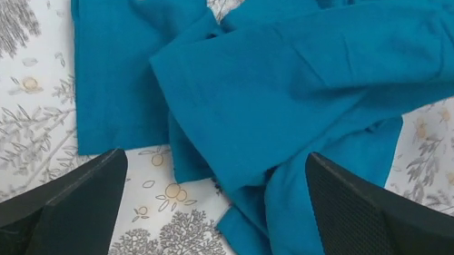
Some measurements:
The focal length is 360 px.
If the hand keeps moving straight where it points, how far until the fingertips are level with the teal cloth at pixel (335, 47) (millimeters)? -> around 104 millimeters
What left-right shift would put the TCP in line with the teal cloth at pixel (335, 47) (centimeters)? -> right 8.0 centimeters
